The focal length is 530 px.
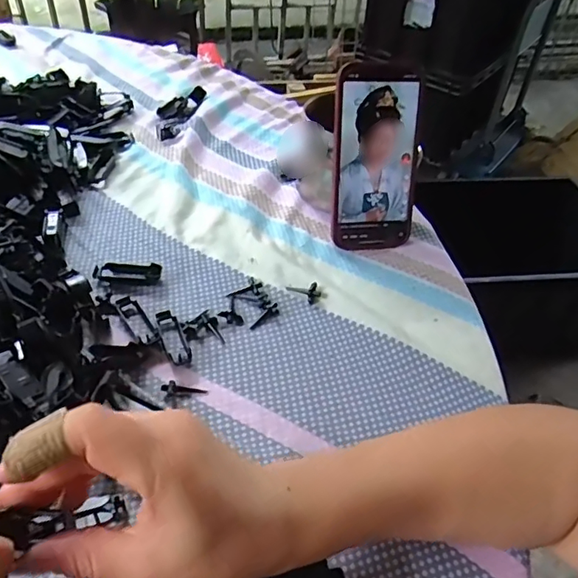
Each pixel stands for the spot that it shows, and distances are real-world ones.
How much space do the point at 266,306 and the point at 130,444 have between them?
0.24m

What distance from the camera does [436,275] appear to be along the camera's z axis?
1.580 ft

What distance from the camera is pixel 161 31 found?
7.472 ft

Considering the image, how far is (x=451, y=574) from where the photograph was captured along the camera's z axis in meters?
0.30

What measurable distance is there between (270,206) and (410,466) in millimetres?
327

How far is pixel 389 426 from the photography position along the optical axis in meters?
0.37

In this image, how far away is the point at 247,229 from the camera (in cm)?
49.5

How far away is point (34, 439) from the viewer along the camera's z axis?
19.6 cm

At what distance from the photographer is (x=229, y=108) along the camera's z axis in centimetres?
66.5

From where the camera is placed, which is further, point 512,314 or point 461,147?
point 461,147

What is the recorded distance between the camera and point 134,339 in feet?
1.31

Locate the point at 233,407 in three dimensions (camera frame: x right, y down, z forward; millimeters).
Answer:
(-39, 82, 367)

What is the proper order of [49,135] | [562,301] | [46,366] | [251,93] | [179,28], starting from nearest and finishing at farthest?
[46,366]
[49,135]
[251,93]
[562,301]
[179,28]

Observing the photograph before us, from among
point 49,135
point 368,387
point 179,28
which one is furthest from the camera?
point 179,28

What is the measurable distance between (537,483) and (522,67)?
2.21 m

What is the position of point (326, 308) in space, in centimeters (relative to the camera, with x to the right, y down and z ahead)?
(3.2, 1.6, 44.0)

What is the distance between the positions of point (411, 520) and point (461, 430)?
5.5cm

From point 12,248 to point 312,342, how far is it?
24.5cm

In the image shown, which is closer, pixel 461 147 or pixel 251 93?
pixel 251 93

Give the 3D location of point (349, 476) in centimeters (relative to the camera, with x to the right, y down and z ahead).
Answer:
(3.1, 9.4, 26.6)

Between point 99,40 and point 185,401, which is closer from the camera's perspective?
point 185,401

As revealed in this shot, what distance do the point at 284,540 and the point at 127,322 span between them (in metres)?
0.23

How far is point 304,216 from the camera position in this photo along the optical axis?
53.2 centimetres
